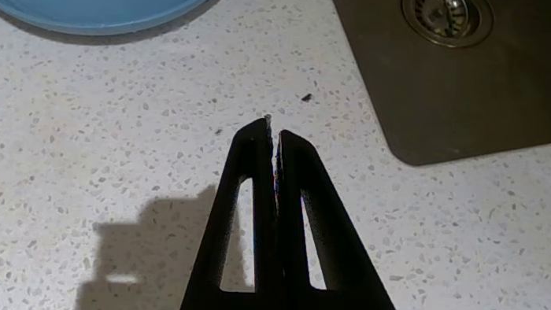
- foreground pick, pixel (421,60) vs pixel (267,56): pixel (267,56)
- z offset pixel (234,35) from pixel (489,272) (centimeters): 4.7
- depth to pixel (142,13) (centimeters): 32.4
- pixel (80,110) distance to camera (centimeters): 29.2
